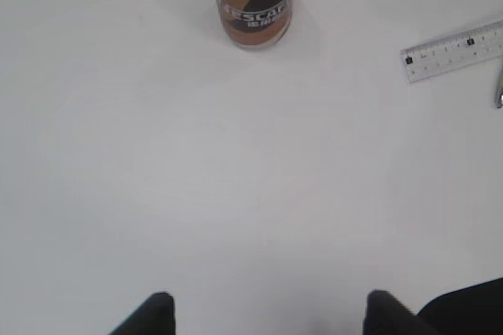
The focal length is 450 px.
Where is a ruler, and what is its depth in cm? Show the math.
Location: (439, 57)
Endpoints: (476, 29), (485, 60)
Size in the image = √((485 - 476)² + (60 - 29)²) = 32 px
Actual size ≈ 2.7 cm
Depth = focal length × actual size / size in the image = 450 × 2.7 / 32 = 38.0 cm
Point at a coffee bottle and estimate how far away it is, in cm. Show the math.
Location: (255, 23)
Endpoints: (223, 24), (288, 24)
Size in the image = 288 - 223 = 65 px
Actual size ≈ 5.0 cm
Depth = focal length × actual size / size in the image = 450 × 5.0 / 65 = 34.6 cm
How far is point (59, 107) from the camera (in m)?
0.381
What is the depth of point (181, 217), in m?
0.375
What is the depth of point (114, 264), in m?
0.375
